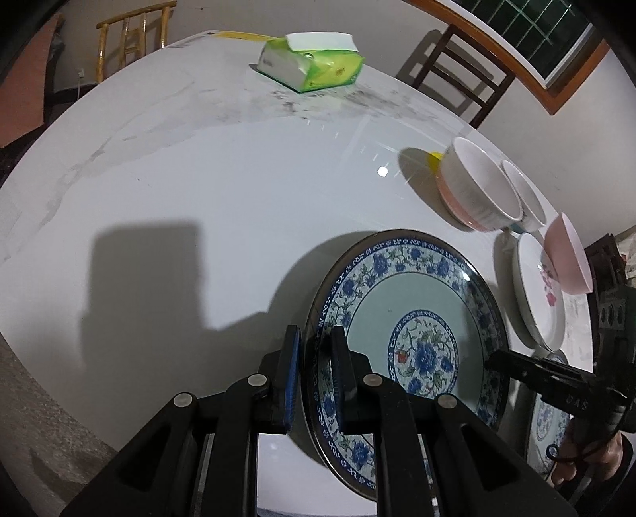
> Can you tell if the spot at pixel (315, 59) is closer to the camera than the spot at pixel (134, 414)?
No
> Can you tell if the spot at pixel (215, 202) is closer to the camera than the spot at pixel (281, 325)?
No
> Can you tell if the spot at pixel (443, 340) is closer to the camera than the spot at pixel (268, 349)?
No
